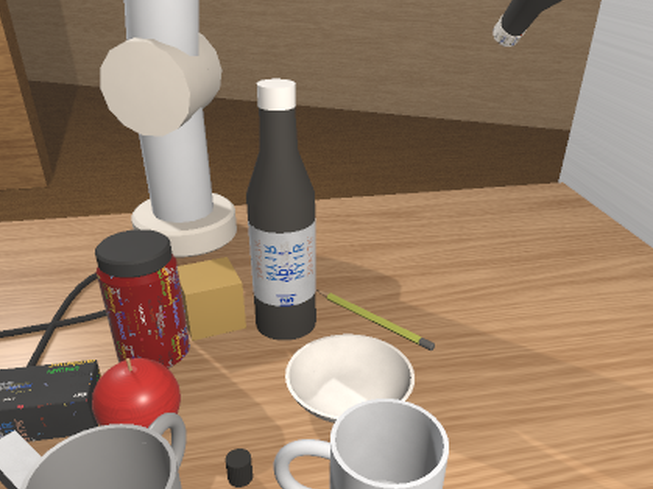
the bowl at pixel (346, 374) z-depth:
502mm.
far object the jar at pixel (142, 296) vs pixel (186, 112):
Pixel (186, 112).
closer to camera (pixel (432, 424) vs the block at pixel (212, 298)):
Pixel (432, 424).
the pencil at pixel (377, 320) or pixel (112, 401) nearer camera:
Pixel (112, 401).
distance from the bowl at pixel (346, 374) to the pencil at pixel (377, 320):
85mm.
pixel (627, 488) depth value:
399mm.
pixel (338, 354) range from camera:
513mm.
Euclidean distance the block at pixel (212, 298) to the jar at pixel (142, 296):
83mm.
